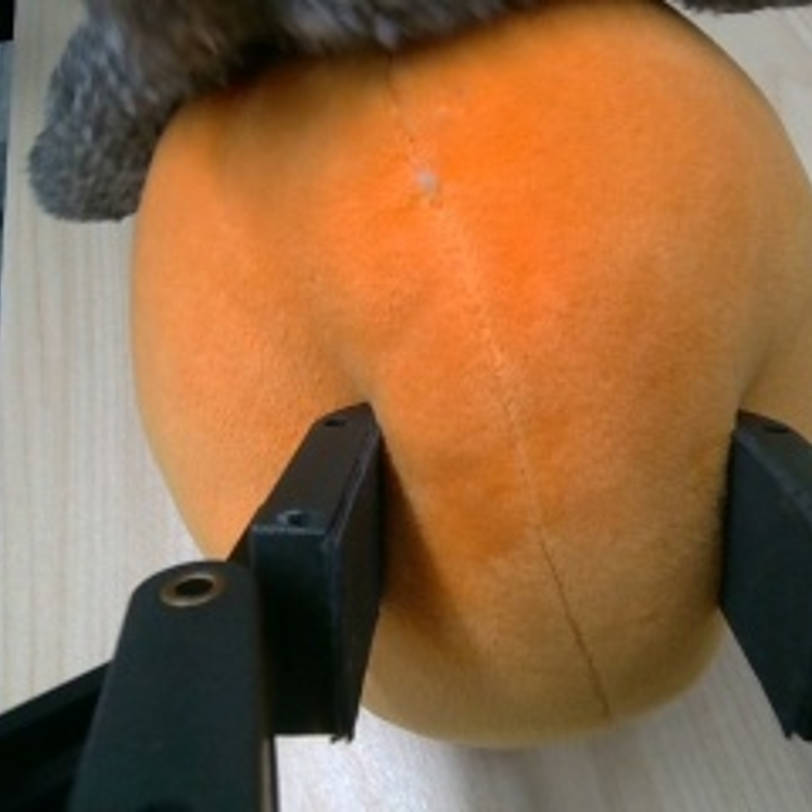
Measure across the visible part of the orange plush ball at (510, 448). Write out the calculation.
True span ≈ 8.4 cm
Edge pixels: (420, 48), (575, 731)
Span in pixels = √((575 - 420)² + (731 - 48)²) = 700 px
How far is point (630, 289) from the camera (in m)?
0.081
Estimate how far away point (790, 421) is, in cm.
10.8
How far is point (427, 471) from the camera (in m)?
0.084
